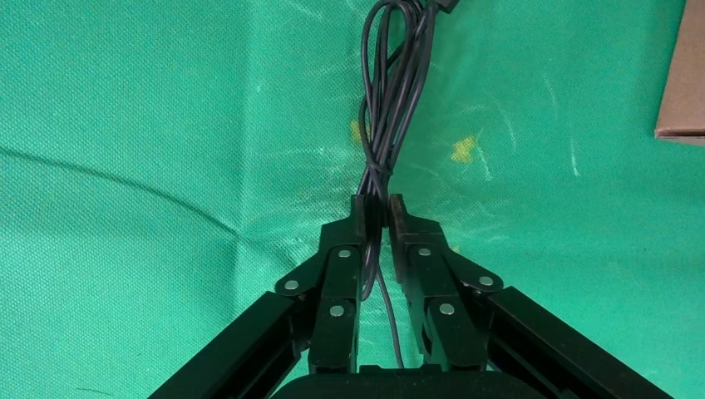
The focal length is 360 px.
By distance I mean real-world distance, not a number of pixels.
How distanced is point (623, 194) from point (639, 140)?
3.3cm

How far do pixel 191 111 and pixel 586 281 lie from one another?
0.805 feet

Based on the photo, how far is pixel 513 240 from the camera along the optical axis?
0.209 meters

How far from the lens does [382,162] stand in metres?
0.150

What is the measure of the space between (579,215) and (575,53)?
9.2 centimetres

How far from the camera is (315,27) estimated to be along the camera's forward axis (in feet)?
0.540

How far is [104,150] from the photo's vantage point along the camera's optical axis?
6.19 inches

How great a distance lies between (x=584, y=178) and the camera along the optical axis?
0.211m

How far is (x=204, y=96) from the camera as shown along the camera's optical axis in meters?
0.161

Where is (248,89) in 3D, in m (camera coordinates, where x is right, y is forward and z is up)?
(-0.049, 0.164, 0.052)

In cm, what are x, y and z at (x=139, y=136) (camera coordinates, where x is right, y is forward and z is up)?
(-9.5, 15.9, 3.0)

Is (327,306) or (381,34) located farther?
(381,34)

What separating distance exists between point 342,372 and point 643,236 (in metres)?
0.243

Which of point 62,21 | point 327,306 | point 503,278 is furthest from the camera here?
point 503,278

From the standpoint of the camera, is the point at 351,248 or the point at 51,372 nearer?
the point at 351,248

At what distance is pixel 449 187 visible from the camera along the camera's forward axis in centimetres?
19.4

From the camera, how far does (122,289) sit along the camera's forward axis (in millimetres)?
170

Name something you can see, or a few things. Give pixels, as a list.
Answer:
- cord (387, 109)
